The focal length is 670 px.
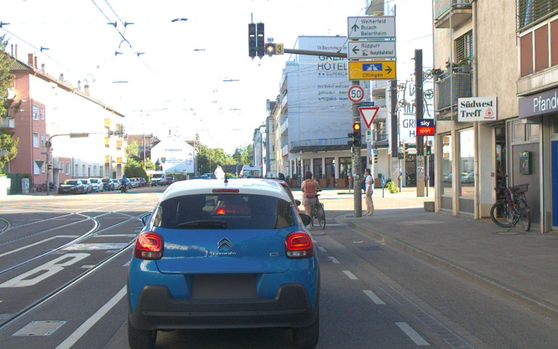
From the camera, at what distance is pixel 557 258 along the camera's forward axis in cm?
1045

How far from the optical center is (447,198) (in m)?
22.3

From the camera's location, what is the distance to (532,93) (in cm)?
1426

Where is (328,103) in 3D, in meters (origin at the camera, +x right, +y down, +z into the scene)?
(5.49, -7.59, 74.20)

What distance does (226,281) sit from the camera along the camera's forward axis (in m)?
5.54

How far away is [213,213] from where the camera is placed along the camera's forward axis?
6.12 m

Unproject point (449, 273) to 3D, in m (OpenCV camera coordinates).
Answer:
(2.68, 1.48, 10.44)

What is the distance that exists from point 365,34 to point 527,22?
9211mm

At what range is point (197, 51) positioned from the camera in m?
23.2

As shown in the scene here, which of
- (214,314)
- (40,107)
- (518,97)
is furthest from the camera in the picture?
(40,107)

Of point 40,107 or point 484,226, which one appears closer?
point 484,226

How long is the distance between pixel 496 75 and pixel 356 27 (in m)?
6.83

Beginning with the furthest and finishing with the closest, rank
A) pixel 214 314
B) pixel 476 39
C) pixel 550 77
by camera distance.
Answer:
pixel 476 39 → pixel 550 77 → pixel 214 314

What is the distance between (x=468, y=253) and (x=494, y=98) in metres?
6.84

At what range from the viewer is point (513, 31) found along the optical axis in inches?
644

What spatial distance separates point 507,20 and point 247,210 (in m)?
13.3

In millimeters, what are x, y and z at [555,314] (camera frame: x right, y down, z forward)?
(2988, 1446, 7141)

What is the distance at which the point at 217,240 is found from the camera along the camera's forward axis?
18.3ft

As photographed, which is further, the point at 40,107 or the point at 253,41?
the point at 40,107

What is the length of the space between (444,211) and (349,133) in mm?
52245

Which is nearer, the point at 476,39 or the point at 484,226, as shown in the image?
the point at 484,226

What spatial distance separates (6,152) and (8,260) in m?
59.9

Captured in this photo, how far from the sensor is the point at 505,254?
11.3 meters
